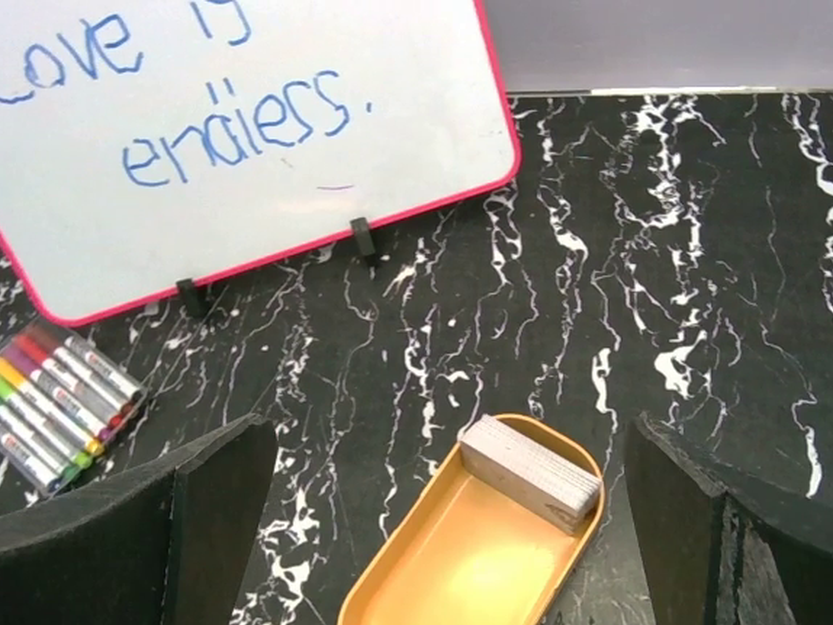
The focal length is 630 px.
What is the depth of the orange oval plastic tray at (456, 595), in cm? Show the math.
Actual size ≈ 10.7 cm
Edges: (390, 534), (535, 624)
Apparent size = √((535 - 390)² + (624 - 534)²) = 171 px
Distance from the camera = focal length × actual size / apparent size = 630 × 10.7 / 171 = 39.4 cm
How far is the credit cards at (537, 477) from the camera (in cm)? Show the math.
Actual size ≈ 9.1 cm
Edges: (463, 432), (591, 510)
Apparent size = √((591 - 463)² + (510 - 432)²) = 150 px
Distance from the camera = focal length × actual size / apparent size = 630 × 9.1 / 150 = 38.2 cm
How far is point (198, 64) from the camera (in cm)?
47.0
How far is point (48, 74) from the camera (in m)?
0.459
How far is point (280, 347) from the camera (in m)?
0.514
